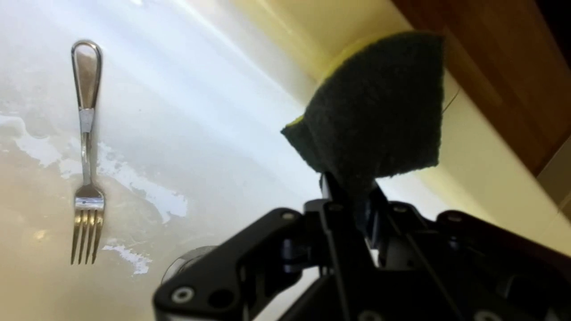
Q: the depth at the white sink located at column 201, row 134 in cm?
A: 34.7 centimeters
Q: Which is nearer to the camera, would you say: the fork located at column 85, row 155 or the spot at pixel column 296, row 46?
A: the spot at pixel column 296, row 46
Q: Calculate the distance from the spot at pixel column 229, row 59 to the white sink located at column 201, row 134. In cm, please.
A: 8.3 centimeters
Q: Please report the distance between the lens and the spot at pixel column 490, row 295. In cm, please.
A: 7.5 centimeters
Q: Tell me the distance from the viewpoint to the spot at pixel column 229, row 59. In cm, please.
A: 32.9 centimeters
